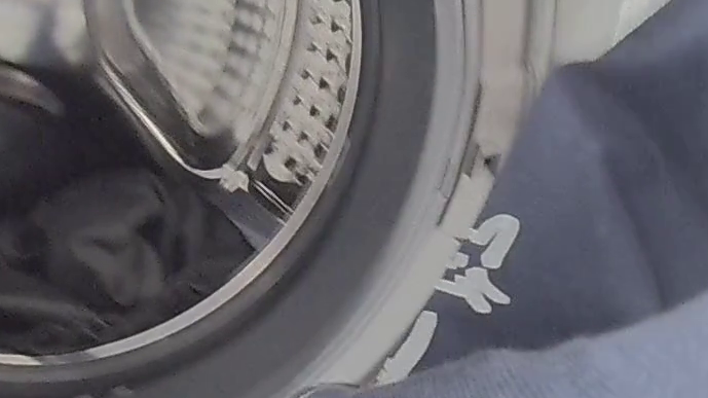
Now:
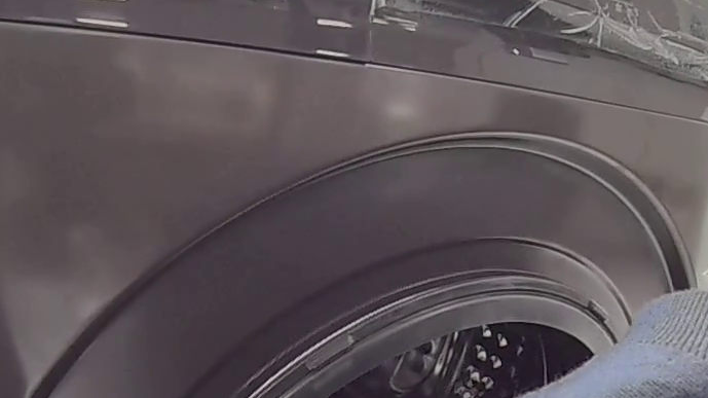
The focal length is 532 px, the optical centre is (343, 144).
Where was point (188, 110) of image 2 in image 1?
out of view
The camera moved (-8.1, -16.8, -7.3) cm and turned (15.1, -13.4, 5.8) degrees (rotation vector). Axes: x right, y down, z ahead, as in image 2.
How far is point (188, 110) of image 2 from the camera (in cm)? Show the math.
Match in image 1: out of view, so can't triangulate
Depth by eye ~ 16.9 cm
